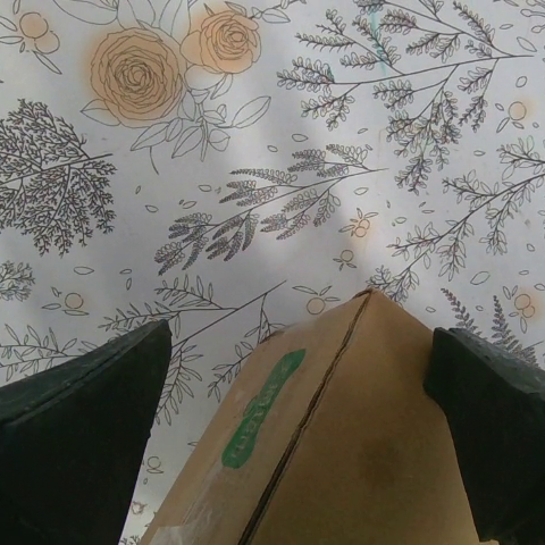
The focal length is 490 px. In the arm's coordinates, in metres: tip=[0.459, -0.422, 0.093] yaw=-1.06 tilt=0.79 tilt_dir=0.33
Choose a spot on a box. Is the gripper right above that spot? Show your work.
Box: pixel (323, 464)
Where the gripper would land: (299, 339)
Gap right in the picture ≈ -0.001 m
Gap up in the picture ≈ -0.021 m
Picture right, in the arm's axes = (cos(yaw), sin(yaw)) = (cos(-1.06), sin(-1.06)) = (0.489, -0.872)
Picture up, in the arm's axes = (-sin(yaw), cos(yaw)) = (0.872, 0.489)
Move = gap right × picture right + gap up × picture up = -0.001 × (0.489, -0.872) + (-0.021) × (0.872, 0.489) = (-0.019, -0.009) m
Target = tip + move = (0.459, -0.422) + (-0.019, -0.009) = (0.440, -0.431) m
Length of the move = √((-0.019)² + (-0.009)²) = 0.021 m
Lined up (within 0.02 m)? 0.021 ≥ 0.02, so no
